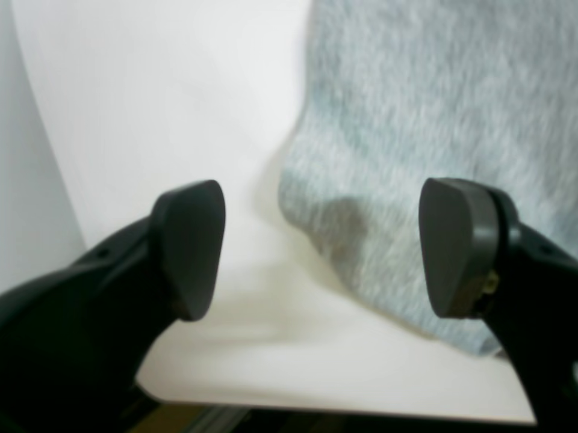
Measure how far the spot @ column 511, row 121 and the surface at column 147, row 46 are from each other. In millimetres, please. 272
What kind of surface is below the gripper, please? A plain white flat surface
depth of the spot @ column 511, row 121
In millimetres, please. 150
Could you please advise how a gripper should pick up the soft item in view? Pinch a raised fold or an edge gently between the fingers and lift it slowly.
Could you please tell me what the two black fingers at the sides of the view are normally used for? They are normally used for grasping and holding objects.
